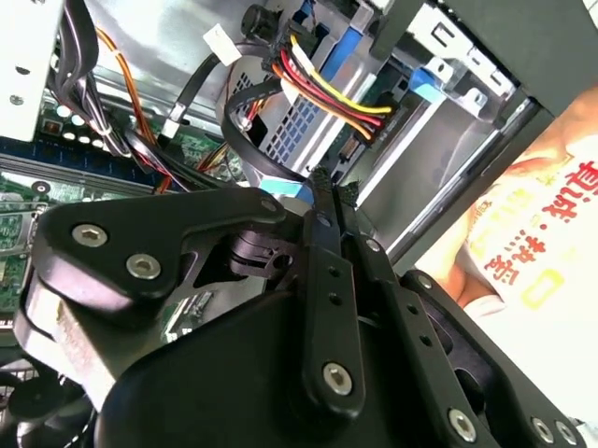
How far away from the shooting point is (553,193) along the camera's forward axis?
581 millimetres

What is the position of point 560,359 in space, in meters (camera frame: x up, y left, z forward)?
(-0.210, -0.401, 0.559)

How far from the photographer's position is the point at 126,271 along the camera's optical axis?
0.068 meters

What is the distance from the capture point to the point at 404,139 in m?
0.192

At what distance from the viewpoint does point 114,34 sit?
0.241m

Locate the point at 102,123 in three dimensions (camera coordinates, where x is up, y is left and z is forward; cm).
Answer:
(5.2, 10.3, 19.5)

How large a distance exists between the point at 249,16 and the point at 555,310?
59.2cm

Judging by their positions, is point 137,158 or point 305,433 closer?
point 305,433

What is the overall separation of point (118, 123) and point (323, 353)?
0.654ft

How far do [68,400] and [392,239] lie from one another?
294mm

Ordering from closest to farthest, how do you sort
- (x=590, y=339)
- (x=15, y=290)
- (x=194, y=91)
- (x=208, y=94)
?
(x=194, y=91) → (x=208, y=94) → (x=15, y=290) → (x=590, y=339)

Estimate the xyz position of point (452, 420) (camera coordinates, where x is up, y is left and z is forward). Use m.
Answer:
(-0.035, -0.027, 0.064)

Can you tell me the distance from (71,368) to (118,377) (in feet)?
0.072

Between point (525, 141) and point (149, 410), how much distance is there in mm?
221

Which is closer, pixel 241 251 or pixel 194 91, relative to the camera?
pixel 241 251

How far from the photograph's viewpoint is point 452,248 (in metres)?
0.492

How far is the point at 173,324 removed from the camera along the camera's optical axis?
33.9cm

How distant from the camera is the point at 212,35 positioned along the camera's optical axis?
9.06 inches

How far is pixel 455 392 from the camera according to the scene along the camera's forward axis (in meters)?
0.071

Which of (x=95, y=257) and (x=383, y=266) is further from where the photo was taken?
(x=383, y=266)

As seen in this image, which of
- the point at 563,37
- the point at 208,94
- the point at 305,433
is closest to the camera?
the point at 305,433

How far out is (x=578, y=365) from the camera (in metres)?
0.541

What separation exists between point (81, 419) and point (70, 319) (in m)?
0.311
